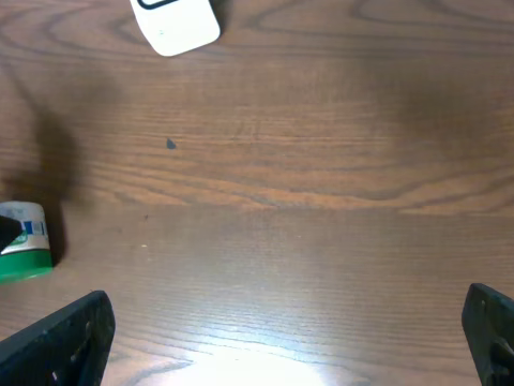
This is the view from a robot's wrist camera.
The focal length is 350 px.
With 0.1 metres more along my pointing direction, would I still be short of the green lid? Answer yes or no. Yes.
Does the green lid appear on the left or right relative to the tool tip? Left.
